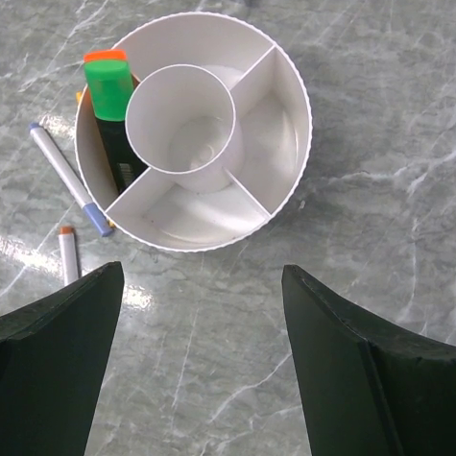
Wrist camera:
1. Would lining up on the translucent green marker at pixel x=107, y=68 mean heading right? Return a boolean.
False
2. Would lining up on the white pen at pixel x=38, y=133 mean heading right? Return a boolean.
False
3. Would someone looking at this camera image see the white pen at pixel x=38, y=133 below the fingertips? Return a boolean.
False
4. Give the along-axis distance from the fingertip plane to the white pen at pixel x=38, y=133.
19.6 centimetres
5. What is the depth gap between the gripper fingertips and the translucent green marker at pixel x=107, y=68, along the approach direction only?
12.2 centimetres
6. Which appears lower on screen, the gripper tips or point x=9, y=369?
Point x=9, y=369
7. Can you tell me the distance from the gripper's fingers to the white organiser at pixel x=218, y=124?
17.9 centimetres
